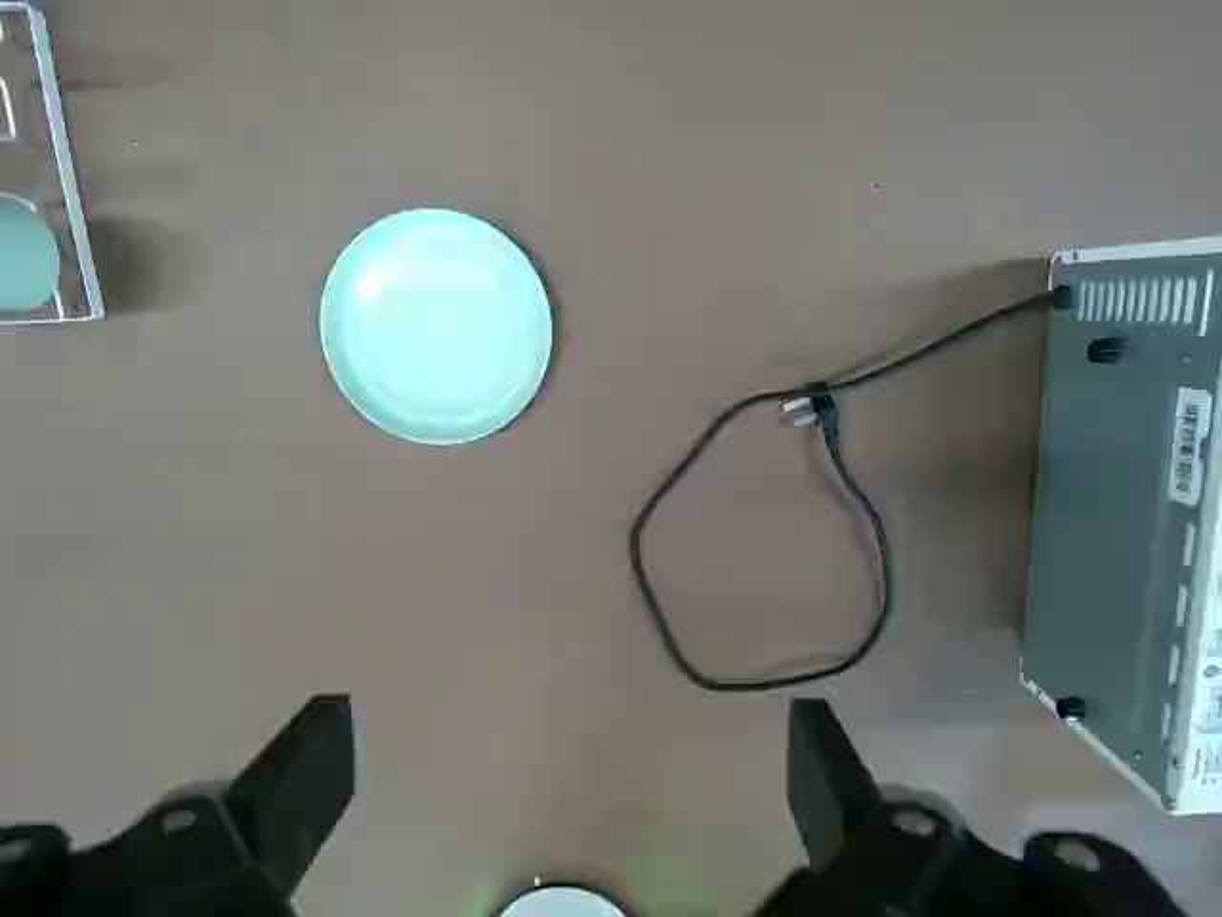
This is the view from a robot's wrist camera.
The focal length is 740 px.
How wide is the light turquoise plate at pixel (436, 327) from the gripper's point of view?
roughly 183 millimeters
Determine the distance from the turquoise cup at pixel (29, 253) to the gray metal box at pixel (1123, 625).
roughly 799 millimeters
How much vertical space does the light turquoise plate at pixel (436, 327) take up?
roughly 16 millimeters
